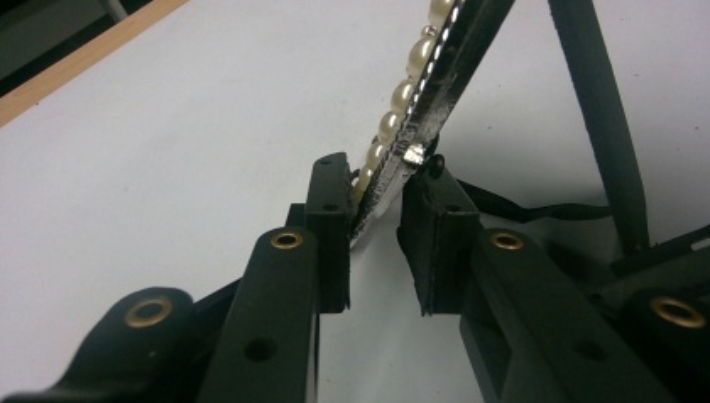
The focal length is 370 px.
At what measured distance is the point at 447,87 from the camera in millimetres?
72

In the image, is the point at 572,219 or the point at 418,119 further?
the point at 572,219

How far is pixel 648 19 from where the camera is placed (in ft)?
0.774

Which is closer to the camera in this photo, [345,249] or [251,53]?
[345,249]

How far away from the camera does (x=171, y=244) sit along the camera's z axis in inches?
7.00

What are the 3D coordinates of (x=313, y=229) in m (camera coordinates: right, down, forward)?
(-0.009, 0.006, 0.084)

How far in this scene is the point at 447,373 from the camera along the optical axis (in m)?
0.127

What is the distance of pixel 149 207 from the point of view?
195 mm

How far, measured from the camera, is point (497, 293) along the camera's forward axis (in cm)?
6.7

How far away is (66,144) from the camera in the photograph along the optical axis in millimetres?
242

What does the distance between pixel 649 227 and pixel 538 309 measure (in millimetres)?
127

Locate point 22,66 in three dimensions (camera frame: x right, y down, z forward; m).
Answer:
(-1.214, -0.492, 1.328)

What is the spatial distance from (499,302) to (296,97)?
20.2cm

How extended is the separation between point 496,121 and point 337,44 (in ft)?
0.446

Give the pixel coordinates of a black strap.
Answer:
(600,107)

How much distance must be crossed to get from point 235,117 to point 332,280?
177mm

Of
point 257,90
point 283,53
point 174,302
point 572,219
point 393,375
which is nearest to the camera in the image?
point 174,302

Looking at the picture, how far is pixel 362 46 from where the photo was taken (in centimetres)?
26.4
